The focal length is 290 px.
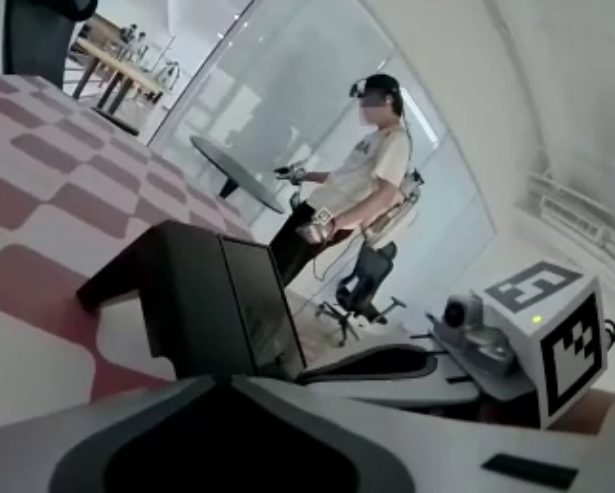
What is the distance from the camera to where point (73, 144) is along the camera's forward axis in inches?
12.17

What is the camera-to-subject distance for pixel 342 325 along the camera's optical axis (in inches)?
123.05

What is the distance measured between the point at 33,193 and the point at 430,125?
10.438 feet

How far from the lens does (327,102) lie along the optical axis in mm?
2261

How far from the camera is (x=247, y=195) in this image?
91.33 inches

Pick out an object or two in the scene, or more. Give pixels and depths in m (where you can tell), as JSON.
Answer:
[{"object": "person", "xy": [375, 174]}, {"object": "telephone", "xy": [209, 304], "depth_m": 0.137}, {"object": "round table", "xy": [233, 171]}]

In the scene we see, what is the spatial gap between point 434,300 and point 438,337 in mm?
4606

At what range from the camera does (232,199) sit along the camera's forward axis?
2283 millimetres

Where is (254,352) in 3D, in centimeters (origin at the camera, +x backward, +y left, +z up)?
(-15.7, 2.8, -6.0)

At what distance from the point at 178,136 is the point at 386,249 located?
2.019 metres

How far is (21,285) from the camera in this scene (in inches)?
4.93

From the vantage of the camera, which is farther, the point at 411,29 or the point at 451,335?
the point at 411,29

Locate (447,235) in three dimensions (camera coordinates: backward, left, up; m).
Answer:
(-3.696, -1.779, 0.122)

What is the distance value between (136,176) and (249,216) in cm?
204.9

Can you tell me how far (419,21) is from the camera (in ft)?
7.020

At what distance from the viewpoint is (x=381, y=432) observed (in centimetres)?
6.7

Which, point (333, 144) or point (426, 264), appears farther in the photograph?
point (426, 264)

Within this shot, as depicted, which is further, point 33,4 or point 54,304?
point 33,4
